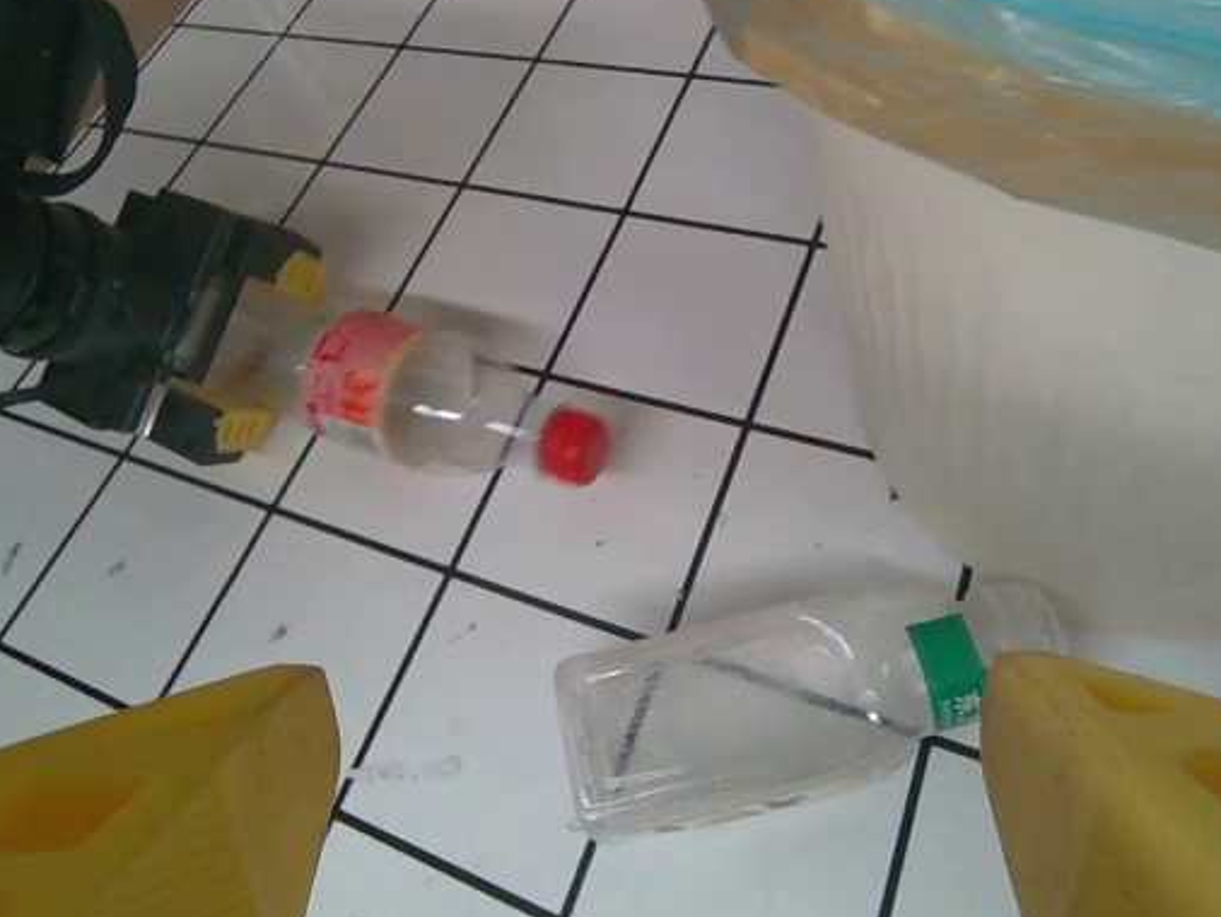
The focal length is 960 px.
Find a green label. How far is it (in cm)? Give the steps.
Location: (947, 669)
Edge pixels: (926, 679), (982, 662)
Size in pixels = √((982 − 926)² + (679 − 662)²) = 59 px
Real size ≈ 1.8 cm
Distance = focal length × real size ÷ size in pixels = 960 × 1.8 ÷ 59 = 29.3 cm
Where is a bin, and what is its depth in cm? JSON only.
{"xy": [1118, 399], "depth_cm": 19.8}
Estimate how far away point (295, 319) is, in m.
0.491
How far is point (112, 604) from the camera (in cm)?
43.3
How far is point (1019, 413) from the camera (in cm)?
23.0
